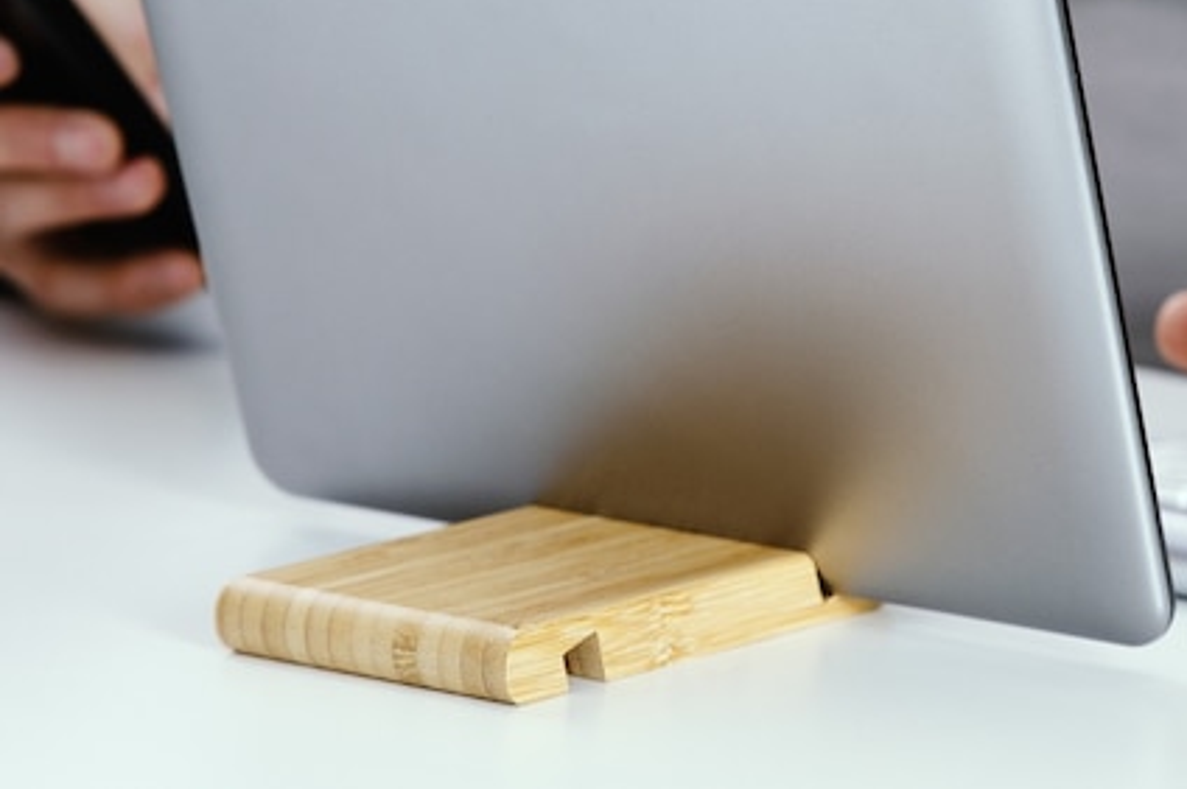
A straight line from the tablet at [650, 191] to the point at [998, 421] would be 3.8 inches long.
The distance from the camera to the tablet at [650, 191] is 37.0 inches.
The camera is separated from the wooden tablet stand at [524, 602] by 37.1 inches.
